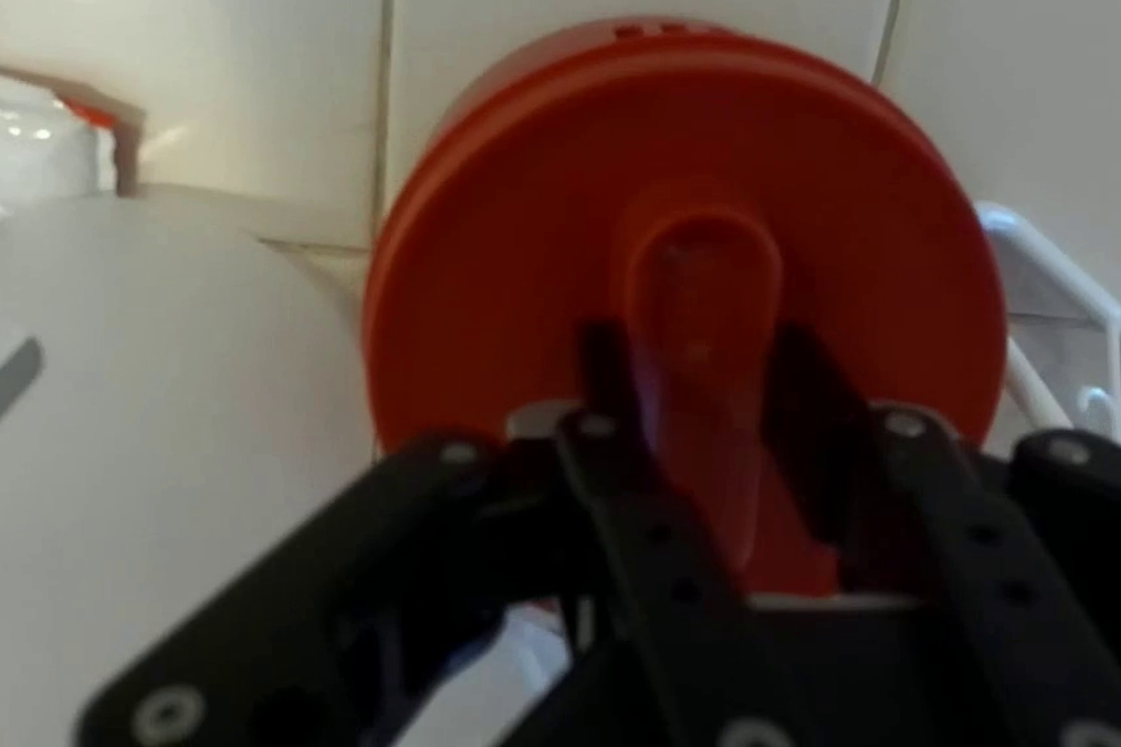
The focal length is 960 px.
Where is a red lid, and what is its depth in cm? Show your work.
Pixel: (671, 182)
Edges: (411, 178), (994, 406)
Size in pixels = sqrt((994 - 411)^2 + (406 - 178)^2) = 626 px
Physical size ≈ 11.7 cm
Depth = focal length * physical size / size in pixels = 960 * 11.7 / 626 = 17.9 cm
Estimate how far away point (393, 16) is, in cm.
21.5
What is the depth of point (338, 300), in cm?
24.0
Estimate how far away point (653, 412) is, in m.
0.17
